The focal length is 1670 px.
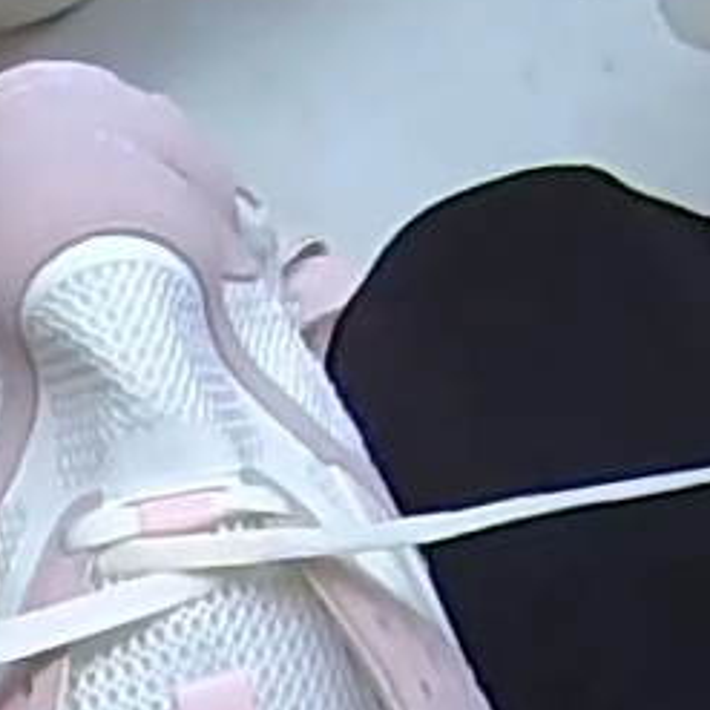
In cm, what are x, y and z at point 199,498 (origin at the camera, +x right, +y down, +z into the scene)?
(-3.3, 3.1, 35.7)

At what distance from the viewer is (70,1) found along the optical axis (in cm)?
82.5

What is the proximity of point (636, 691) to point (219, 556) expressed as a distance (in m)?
0.107

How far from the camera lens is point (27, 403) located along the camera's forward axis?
38.2 centimetres

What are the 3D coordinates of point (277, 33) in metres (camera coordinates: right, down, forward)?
(-0.040, -0.164, 0.854)

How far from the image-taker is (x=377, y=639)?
346 millimetres

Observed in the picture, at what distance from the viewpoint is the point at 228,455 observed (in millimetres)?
365

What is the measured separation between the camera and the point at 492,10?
86.0cm

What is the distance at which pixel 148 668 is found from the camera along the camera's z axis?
1.116ft

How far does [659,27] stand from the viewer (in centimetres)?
85.4

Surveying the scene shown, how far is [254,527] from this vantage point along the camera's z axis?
0.355 m

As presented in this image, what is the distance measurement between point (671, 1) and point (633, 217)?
44.3cm

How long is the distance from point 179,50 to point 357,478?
49.6 centimetres

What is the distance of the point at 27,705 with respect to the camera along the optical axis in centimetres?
33.6

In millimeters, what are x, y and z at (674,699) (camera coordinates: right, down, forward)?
(74, 80, 387)
